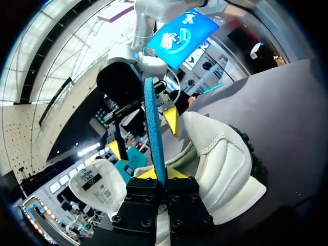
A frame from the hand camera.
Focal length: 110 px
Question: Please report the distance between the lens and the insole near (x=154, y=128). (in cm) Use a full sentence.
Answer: In this image, the depth of the insole near (x=154, y=128) is roughly 8.0 centimetres.

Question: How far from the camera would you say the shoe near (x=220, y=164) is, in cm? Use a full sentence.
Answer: In this image, the depth of the shoe near (x=220, y=164) is roughly 7.3 centimetres.

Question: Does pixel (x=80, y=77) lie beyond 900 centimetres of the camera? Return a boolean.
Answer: False

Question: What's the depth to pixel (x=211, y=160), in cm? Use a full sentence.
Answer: The distance between the lens and pixel (x=211, y=160) is 7.4 centimetres.

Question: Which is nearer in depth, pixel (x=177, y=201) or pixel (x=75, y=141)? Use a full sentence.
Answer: When pixel (x=177, y=201) and pixel (x=75, y=141) are compared by distance to the camera, the closer is pixel (x=177, y=201).

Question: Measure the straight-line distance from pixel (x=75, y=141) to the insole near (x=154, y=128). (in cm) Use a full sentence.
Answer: From pixel (x=75, y=141) to the insole near (x=154, y=128) it is 694.7 centimetres.

